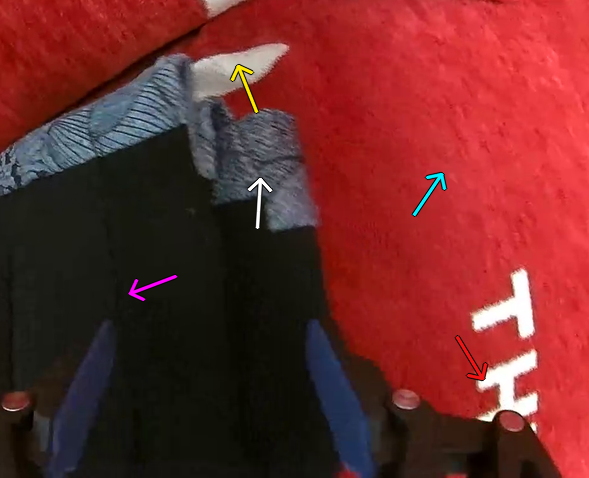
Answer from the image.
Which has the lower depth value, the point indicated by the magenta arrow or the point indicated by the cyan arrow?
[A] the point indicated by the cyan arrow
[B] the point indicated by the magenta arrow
[B]
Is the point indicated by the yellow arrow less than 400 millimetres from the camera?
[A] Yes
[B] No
[A]
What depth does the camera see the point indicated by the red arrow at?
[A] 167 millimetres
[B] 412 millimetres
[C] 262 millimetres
[A]
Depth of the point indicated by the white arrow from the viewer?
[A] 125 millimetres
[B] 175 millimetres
[B]
